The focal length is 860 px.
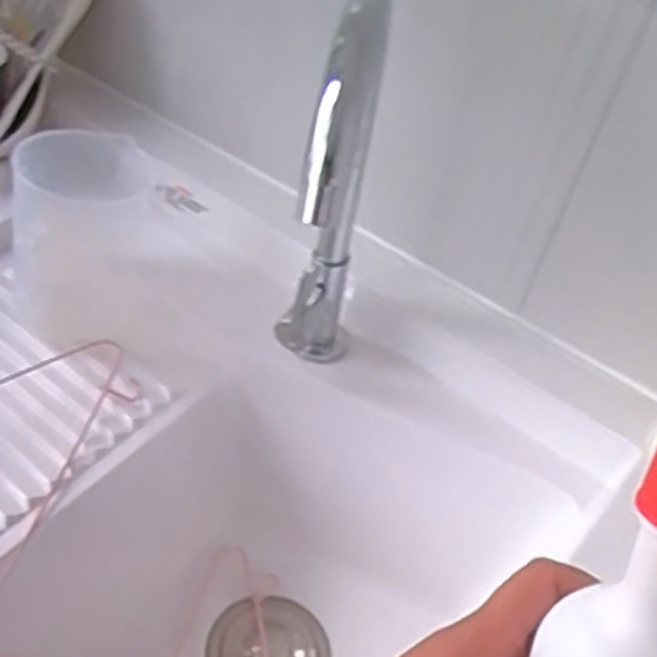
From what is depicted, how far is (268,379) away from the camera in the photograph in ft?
2.454

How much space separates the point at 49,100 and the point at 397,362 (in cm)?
42.9

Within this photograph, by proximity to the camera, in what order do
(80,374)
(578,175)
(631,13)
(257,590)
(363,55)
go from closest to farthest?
1. (363,55)
2. (631,13)
3. (578,175)
4. (80,374)
5. (257,590)

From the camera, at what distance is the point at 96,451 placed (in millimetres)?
651

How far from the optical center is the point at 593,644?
0.287 metres

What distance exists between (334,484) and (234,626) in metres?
0.162

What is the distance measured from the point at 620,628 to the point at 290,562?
538mm

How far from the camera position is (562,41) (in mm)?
559

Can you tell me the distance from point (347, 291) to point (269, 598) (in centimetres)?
30.2

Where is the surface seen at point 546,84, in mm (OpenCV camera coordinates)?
(132, -149, 580)

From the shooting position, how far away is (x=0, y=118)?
2.629ft

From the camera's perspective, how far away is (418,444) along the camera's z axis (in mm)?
746

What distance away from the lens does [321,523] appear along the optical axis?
2.577ft

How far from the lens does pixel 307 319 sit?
66.2cm

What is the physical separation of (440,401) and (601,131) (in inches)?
9.49

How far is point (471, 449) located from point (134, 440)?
10.93 inches

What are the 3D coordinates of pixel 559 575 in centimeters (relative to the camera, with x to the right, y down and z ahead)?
(8.4, 9.2, 32.5)

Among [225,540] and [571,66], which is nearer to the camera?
[571,66]

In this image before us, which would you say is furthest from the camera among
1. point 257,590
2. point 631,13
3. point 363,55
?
point 257,590

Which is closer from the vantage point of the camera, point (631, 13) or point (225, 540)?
point (631, 13)

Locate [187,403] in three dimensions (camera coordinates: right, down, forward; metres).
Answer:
(-0.119, 0.063, 0.712)

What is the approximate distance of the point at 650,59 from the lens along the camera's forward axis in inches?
21.79
